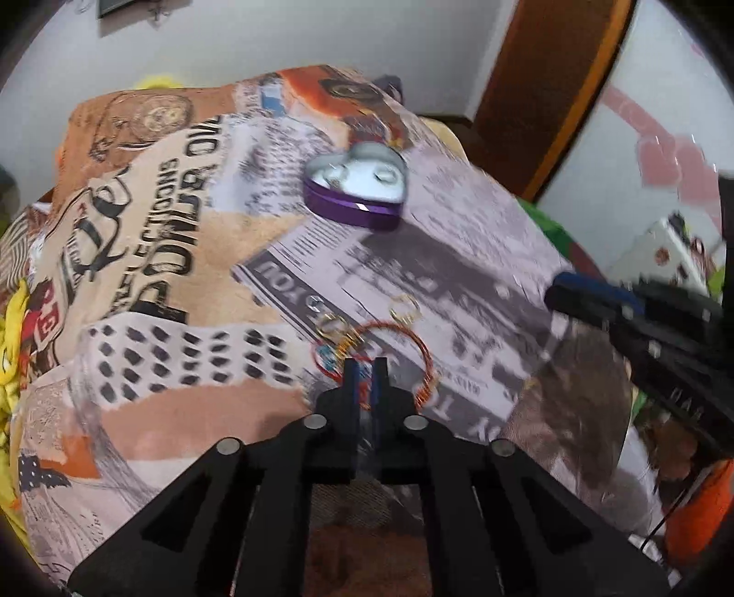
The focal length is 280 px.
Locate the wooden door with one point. (542, 92)
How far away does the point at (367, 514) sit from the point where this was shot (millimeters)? 96
